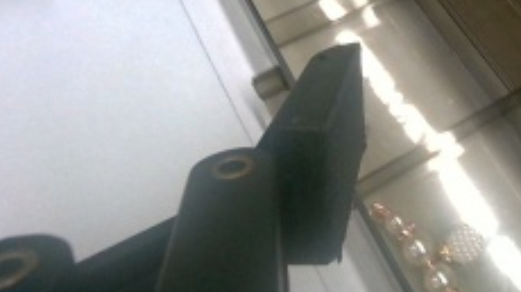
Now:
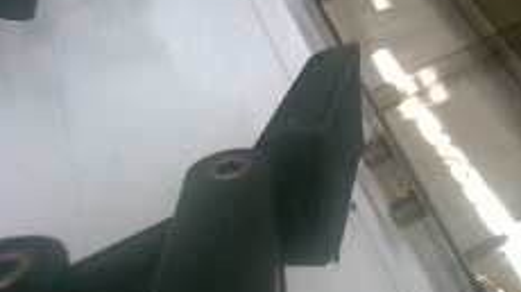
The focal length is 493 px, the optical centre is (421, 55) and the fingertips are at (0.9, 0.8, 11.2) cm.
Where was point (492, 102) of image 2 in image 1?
[401, 35]
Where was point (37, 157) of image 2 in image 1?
out of view
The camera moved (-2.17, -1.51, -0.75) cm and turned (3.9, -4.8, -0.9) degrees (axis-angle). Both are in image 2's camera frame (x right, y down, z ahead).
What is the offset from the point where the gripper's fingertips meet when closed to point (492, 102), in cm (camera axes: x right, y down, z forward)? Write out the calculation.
Match in image 1: (401, 35)
Lens distortion: small
With the camera's turn undone = (401, 35) rotated by (-3.9, 4.8, 0.9) degrees = (442, 69)
Shift in x = 442 - 492 = -50 px
Pixels from centre = 442 - 421 = 21 px
Depth = (focal length * move right - pixels from centre * move ahead) / shift = (493 * (-2.17) - 21 * (-0.75)) / (-50) = (-1069.81 - (-15.75)) / (-50) = -1054.06 / (-50) = 21.1 cm
Right of the camera = (x - centre x) * depth / focal length = (492 - 421) * 21.1 / 493 = 3.0 cm
Down from the camera = (y - centre y) * depth / focal length = (102 - 55) * 21.1 / 493 = 2.0 cm
Offset = (right, down, depth) - fingertips = (3.0, 2.0, 21.1) - (0.9, 0.8, 11.2) = (2.1, 1.2, 9.9) cm
Between the fingers? no
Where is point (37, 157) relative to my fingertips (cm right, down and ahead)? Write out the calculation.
Match in image 1: out of view, so can't triangulate
Estimated depth ~ 19.8 cm
Right of the camera ~ -15.6 cm
Down from the camera ~ 4.2 cm
Offset = (right, down, depth) - fingertips = (-15.6, 4.2, 19.8) - (0.9, 0.8, 11.2) = (-16.5, 3.4, 8.6) cm
Between the fingers? no
